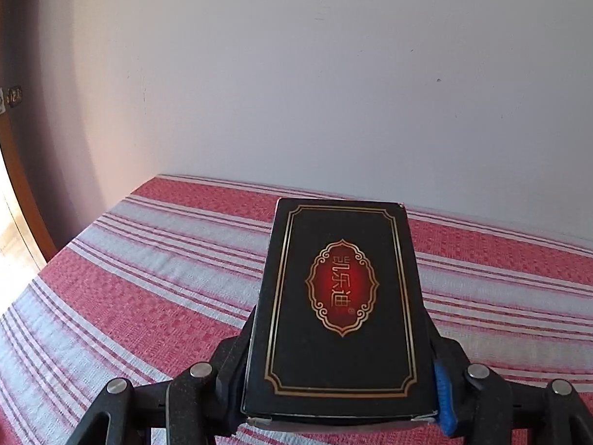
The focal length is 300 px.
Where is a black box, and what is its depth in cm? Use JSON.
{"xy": [340, 353], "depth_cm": 8.3}
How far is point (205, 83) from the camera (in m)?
0.29
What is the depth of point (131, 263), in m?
0.22
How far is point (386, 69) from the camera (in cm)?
24.5
